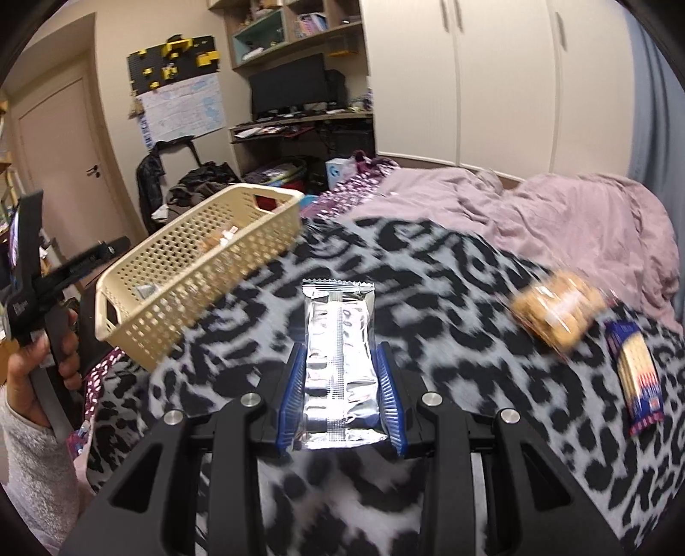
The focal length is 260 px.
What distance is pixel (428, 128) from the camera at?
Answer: 1050 mm
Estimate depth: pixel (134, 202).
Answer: 1502 mm
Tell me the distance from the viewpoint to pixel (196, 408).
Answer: 163 mm
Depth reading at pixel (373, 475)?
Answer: 124 mm
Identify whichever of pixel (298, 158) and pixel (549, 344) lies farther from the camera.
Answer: Pixel (298, 158)
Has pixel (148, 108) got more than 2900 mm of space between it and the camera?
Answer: No
